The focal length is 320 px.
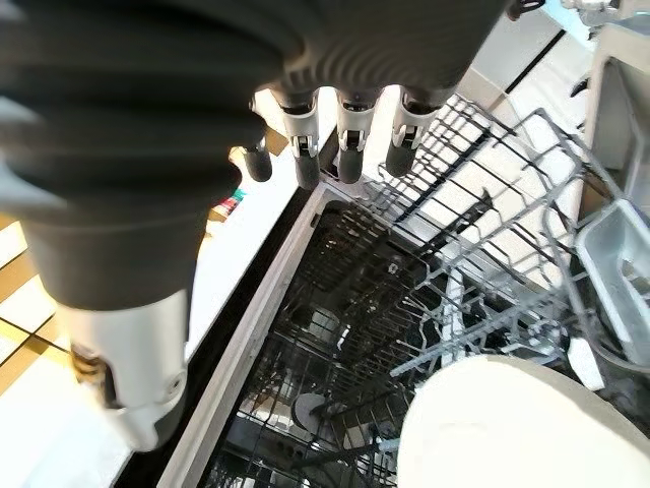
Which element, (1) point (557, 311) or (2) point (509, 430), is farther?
(1) point (557, 311)

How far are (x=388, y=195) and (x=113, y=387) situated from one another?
0.43 m

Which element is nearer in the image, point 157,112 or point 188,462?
point 157,112

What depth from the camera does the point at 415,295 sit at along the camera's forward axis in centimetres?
49.1

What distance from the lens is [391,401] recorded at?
0.37 m

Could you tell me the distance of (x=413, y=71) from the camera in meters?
0.08

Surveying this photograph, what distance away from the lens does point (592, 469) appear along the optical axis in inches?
5.90

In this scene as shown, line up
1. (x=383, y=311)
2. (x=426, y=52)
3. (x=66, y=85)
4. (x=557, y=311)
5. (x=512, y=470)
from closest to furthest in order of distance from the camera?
(x=66, y=85)
(x=426, y=52)
(x=512, y=470)
(x=557, y=311)
(x=383, y=311)

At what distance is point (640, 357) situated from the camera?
0.17m

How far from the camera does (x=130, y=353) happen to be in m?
0.07

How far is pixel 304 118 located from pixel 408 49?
79mm

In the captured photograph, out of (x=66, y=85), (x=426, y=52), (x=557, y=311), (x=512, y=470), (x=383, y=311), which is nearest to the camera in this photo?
(x=66, y=85)

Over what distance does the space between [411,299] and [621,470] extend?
0.36 meters

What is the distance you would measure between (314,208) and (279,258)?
0.436ft

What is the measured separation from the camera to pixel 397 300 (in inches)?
21.04

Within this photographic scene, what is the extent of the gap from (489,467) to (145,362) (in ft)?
0.69

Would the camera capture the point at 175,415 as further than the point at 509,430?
No

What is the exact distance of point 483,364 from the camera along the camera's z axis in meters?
0.21

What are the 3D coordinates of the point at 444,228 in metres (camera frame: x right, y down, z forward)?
(0.199, -0.047, 0.477)

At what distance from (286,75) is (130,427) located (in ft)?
0.30

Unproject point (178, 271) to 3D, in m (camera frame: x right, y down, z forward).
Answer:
(-0.026, 0.002, 0.064)

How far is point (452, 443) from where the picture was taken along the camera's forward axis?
209mm

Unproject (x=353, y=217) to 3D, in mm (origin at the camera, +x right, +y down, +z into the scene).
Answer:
(67, -65, 486)
